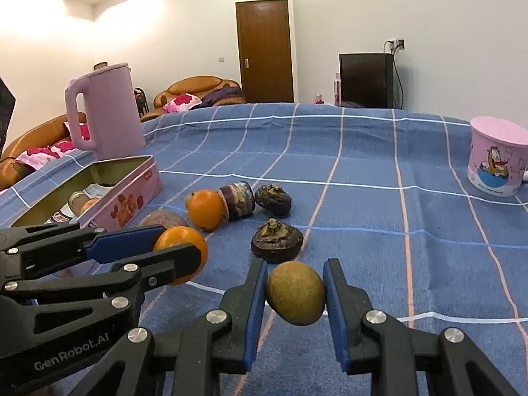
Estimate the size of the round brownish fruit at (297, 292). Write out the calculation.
Physical span ~ 2.4 cm
Endpoints: (277, 313), (317, 273)
Span in the image = sqrt((317 - 277)**2 + (313 - 273)**2) = 57 px
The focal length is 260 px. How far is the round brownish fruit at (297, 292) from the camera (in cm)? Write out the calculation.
Depth = focal length * physical span / span in the image = 260 * 2.4 / 57 = 10.9 cm
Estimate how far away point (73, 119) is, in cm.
38.6
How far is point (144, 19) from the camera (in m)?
3.117
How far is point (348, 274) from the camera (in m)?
0.186
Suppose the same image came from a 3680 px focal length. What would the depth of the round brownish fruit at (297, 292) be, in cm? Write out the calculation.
Depth = focal length * physical span / span in the image = 3680 * 2.4 / 57 = 154.9 cm
